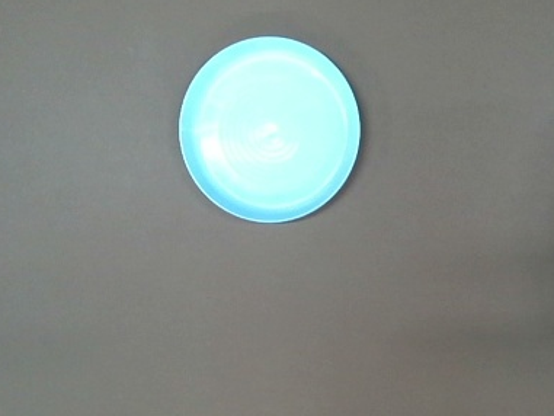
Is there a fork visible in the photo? No, there is no fork.
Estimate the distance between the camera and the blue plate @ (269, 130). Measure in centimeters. 59.6
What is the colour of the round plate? Light blue
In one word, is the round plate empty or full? Empty
